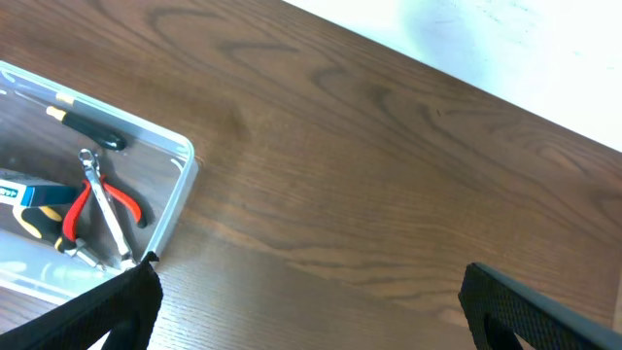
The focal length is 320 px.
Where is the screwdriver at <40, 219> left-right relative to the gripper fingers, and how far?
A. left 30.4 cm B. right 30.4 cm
A. left 30.4 cm
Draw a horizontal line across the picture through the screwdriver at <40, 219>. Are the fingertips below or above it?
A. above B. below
B. below
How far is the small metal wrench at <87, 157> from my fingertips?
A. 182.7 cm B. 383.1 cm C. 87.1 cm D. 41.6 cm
D. 41.6 cm
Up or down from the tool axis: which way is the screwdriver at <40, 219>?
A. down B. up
A. down
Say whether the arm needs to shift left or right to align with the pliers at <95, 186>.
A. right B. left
B. left
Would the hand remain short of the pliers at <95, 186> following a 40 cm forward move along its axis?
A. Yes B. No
B. No
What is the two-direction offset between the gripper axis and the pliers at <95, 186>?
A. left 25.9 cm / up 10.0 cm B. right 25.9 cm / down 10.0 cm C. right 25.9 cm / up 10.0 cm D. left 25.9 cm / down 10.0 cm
D. left 25.9 cm / down 10.0 cm
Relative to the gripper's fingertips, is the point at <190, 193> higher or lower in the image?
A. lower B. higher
B. higher
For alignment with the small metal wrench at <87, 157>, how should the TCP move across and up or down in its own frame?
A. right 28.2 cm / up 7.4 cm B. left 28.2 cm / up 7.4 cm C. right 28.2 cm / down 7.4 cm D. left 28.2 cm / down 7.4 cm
D. left 28.2 cm / down 7.4 cm
